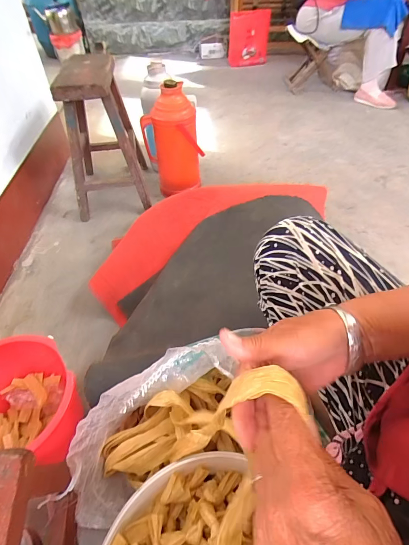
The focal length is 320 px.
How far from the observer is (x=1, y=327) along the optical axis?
0.844 m

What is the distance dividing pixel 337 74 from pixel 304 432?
2429mm

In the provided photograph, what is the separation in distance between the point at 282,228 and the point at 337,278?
8.7cm

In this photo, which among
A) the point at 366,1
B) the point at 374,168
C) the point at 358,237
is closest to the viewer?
the point at 358,237

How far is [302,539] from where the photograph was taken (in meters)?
0.153

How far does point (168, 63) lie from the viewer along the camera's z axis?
2463 millimetres

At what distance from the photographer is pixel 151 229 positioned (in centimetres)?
85.1

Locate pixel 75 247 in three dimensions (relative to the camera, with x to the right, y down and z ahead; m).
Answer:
(-0.435, -0.085, 1.074)

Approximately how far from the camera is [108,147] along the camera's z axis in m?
1.301

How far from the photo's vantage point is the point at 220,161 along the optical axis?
55.99 inches

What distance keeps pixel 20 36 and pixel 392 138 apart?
5.365ft

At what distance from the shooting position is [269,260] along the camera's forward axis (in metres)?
0.389

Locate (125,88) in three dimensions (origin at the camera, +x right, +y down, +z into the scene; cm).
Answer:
(-54.5, -127.8, 220.4)

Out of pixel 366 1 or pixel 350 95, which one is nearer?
pixel 366 1

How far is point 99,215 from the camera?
119.7 centimetres

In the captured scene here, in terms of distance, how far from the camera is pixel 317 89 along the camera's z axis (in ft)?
6.644

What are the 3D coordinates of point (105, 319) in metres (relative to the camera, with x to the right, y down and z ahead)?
(-0.266, 0.126, 0.857)

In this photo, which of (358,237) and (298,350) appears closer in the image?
(298,350)

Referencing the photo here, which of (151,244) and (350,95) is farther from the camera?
(350,95)

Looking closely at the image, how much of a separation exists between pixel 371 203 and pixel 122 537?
121.9cm

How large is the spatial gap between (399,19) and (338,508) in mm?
2408

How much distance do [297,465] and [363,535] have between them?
0.126ft

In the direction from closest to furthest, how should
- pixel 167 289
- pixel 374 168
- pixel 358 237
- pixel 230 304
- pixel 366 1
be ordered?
pixel 230 304
pixel 167 289
pixel 358 237
pixel 374 168
pixel 366 1
